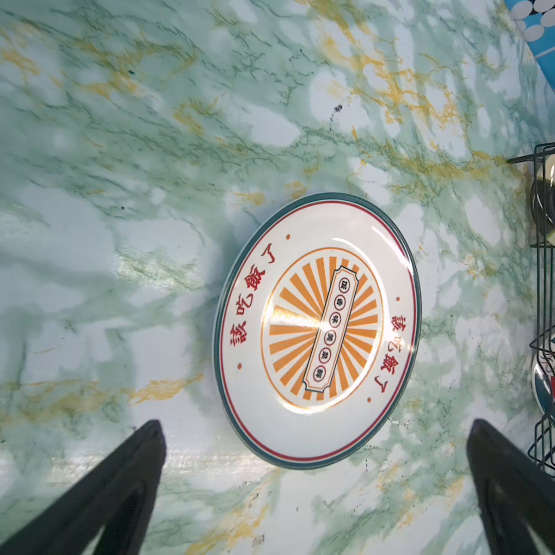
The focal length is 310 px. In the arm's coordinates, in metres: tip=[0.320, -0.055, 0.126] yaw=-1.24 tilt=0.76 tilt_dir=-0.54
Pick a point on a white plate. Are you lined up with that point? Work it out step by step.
White plate: at (317, 332)
Spot straight below the gripper: (209, 357)
Offset right in the picture ≈ 0.083 m
Offset up in the picture ≈ 0.000 m
Picture right, in the arm's axes = (cos(yaw), sin(yaw)) = (cos(-1.24), sin(-1.24)) = (0.325, -0.946)
Picture up, in the arm's axes = (-sin(yaw), cos(yaw)) = (0.946, 0.325)
Move = offset right · picture right + offset up · picture up = 0.083 · (0.325, -0.946) + 0.000 · (0.946, 0.325) = (0.027, -0.079) m
Goal = tip + move = (0.320, -0.055) + (0.027, -0.079) = (0.347, -0.134) m
Distance to move = √(0.027² + (-0.079)²) = 0.083 m
Lined up (within 0.02 m)? 0.083 ≥ 0.02, so no
